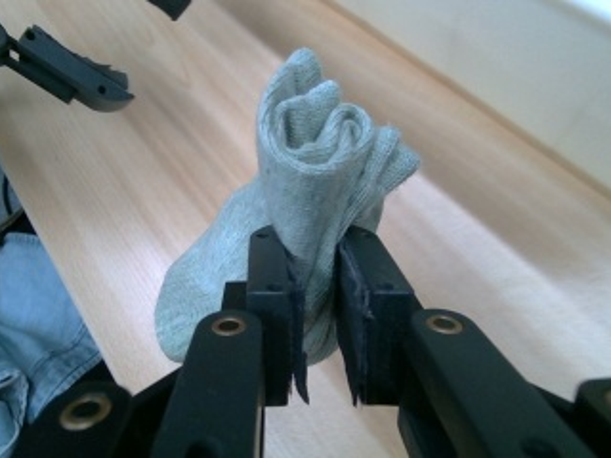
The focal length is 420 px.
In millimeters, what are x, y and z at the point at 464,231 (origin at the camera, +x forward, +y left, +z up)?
(187, -69, -1)

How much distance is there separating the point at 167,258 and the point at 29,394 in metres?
0.134

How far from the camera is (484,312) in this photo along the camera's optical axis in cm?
17.6

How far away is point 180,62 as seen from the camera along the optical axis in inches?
9.84

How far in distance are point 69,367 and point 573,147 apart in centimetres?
30.5

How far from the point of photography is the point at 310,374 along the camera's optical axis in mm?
180

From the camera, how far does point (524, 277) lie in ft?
0.581

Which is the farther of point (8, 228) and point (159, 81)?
point (8, 228)

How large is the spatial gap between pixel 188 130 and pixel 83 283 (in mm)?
103

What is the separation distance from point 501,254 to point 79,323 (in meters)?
0.272

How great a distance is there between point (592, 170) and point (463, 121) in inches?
2.23

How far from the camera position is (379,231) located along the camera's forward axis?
19.4 cm

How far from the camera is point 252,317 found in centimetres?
6.7

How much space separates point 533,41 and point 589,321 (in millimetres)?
107

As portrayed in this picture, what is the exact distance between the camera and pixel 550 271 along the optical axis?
0.577 feet

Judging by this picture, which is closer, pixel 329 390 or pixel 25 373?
pixel 329 390

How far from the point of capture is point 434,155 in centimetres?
20.0

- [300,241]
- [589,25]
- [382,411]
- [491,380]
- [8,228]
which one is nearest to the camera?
[491,380]

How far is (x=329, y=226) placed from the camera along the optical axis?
0.308ft

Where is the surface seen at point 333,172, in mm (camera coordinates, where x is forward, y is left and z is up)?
(84, -5, 11)

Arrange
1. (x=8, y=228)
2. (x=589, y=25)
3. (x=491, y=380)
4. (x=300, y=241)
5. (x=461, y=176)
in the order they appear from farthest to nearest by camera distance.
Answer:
(x=8, y=228), (x=461, y=176), (x=589, y=25), (x=300, y=241), (x=491, y=380)

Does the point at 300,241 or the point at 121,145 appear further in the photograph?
the point at 121,145

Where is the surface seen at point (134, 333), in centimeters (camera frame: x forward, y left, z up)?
(20.3, 8.6, -5.3)
